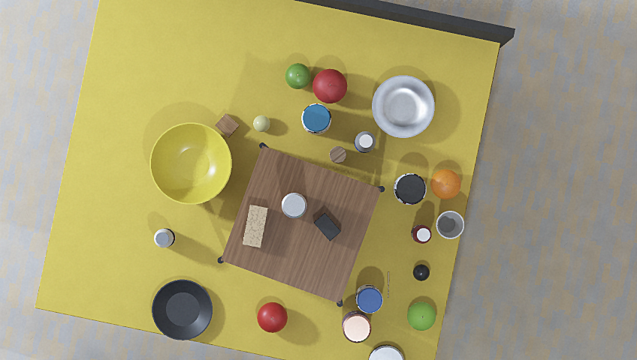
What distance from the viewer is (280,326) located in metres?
3.61

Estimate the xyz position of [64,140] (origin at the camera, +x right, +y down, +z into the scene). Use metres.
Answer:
(-0.715, -0.111, 4.386)

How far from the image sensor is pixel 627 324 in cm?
438.2

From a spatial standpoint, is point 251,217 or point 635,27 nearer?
point 251,217

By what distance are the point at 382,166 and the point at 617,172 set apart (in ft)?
3.25

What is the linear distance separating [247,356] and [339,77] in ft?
3.59

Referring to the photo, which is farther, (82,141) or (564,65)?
(564,65)

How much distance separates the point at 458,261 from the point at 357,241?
1.07m

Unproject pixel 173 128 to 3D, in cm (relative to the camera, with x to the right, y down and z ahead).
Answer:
(-33.6, -11.9, 359.9)

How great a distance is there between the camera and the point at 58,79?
4.39 m

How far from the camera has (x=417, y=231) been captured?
11.687ft

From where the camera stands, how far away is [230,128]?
3.65 meters

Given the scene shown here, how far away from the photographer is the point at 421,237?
11.621 ft

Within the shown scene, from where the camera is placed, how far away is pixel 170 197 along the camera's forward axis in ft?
11.79

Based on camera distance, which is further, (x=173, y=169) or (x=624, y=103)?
(x=624, y=103)

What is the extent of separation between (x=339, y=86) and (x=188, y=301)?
2.025 feet

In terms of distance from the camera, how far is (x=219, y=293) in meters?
3.67
